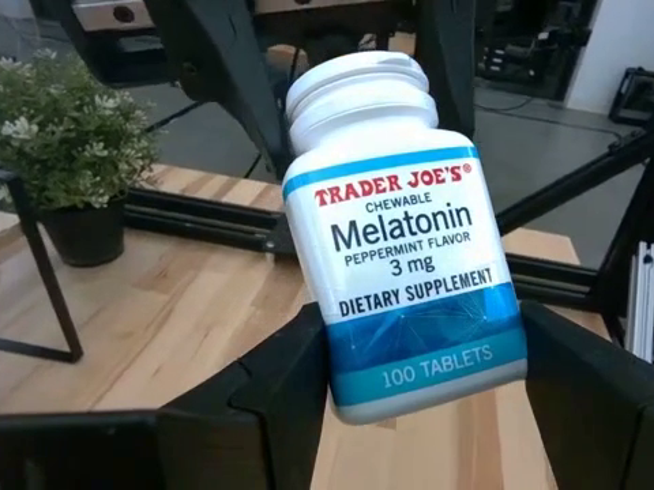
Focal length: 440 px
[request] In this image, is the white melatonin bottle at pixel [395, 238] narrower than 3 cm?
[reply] No
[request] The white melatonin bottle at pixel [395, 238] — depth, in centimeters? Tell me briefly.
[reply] Roughly 10 cm.
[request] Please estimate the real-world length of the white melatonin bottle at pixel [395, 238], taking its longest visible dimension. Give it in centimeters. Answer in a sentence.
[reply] I make the white melatonin bottle at pixel [395, 238] about 8 cm.
